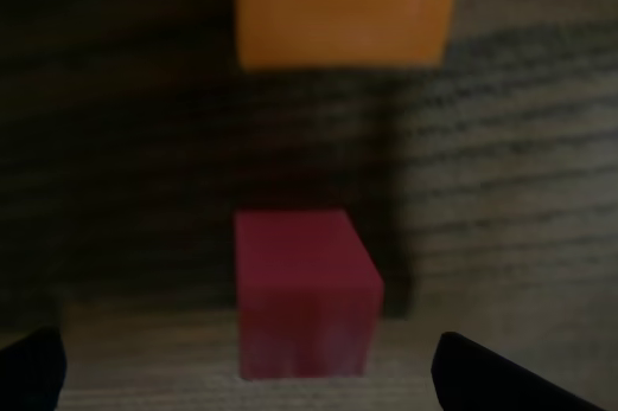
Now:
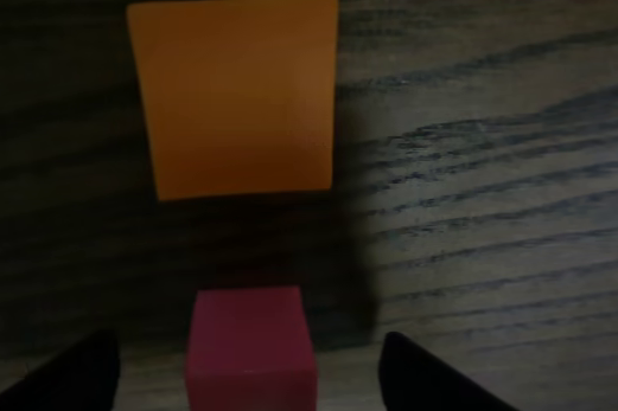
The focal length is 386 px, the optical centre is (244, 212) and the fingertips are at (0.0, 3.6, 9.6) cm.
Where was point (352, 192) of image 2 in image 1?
[410, 106]
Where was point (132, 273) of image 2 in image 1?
[164, 191]
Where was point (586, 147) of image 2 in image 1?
out of view
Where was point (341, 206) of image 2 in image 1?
[396, 122]
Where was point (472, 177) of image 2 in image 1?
[545, 93]
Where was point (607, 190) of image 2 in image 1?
out of view
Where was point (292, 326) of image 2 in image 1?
[346, 247]
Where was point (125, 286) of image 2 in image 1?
[155, 206]
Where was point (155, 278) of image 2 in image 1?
[189, 199]
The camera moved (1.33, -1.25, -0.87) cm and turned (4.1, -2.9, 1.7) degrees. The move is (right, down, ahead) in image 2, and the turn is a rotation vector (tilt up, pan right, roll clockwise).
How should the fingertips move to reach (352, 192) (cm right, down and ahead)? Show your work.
Match in image 1: (410, 106)
Lens distortion: small
Without the rotation = (410, 106) rotated by (-4.1, 2.9, -1.7) degrees = (428, 128)
Disparity in x = 428 - 352 = 76 px
Pixels from centre = 428 - 244 = 184 px
Depth = (focal length * move right - pixels from centre * move ahead) / disparity = (386 * 1.33 - 184 * (-0.87)) / 76 = (513.38 - (-160.08)) / 76 = 673.46 / 76 = 8.9 cm
Right of the camera = (x - centre x) * depth / focal length = (352 - 244) * 8.9 / 386 = 2.5 cm
Down from the camera = (y - centre y) * depth / focal length = (192 - 212) * 8.9 / 386 = -0.5 cm
From the fingertips = (right, down, depth) - fingertips = (2.5, -0.5, 8.9) - (0.0, 3.6, 9.6) = (2.5, -4.1, -0.7) cm
Would closing now pinch that exact spot? no
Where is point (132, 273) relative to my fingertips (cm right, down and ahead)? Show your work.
Match in image 1: (164, 191)
Lens distortion: small
Without the rotation = (164, 191) rotated by (-4.1, 2.9, -1.7) degrees = (184, 221)
Disparity in x = 184 - 132 = 52 px
Pixels from centre = 184 - 244 = -60 px
Depth = (focal length * move right - pixels from centre * move ahead) / disparity = (386 * 1.33 - (-60) * (-0.87)) / 52 = (513.38 - 52.2) / 52 = 461.18 / 52 = 8.9 cm
Right of the camera = (x - centre x) * depth / focal length = (132 - 244) * 8.9 / 386 = -2.6 cm
Down from the camera = (y - centre y) * depth / focal length = (273 - 212) * 8.9 / 386 = 1.4 cm
From the fingertips = (right, down, depth) - fingertips = (-2.6, 1.4, 8.9) - (0.0, 3.6, 9.6) = (-2.6, -2.2, -0.7) cm
Would closing now pinch that exact spot? no
